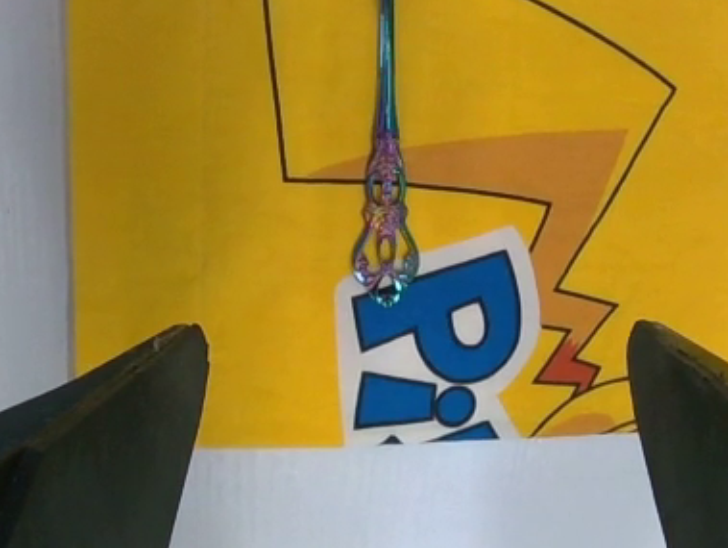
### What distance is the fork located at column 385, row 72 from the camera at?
~266mm.

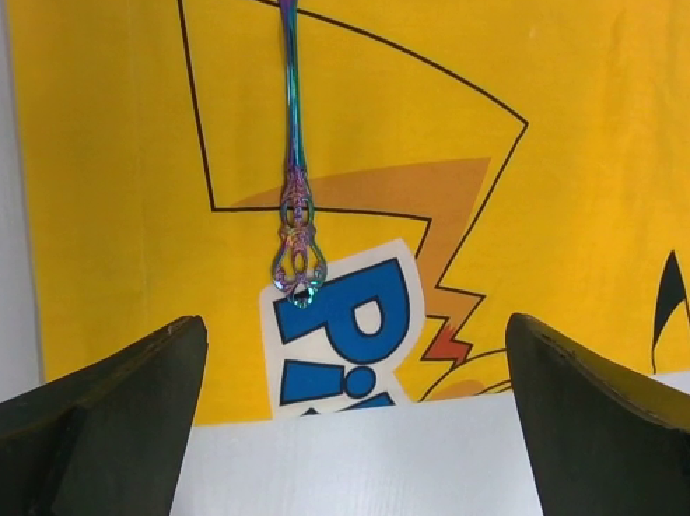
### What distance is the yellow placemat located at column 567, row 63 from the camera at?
~265mm.

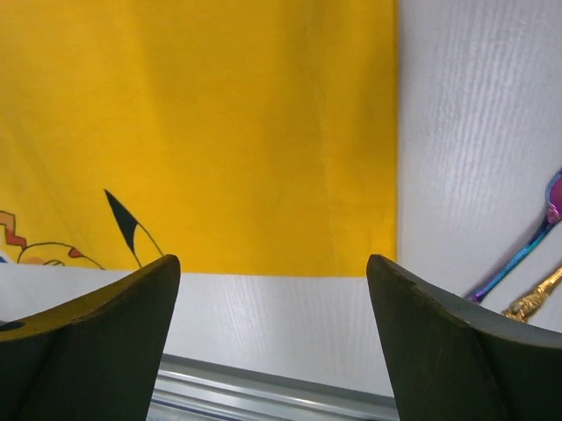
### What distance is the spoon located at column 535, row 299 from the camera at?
~220mm.

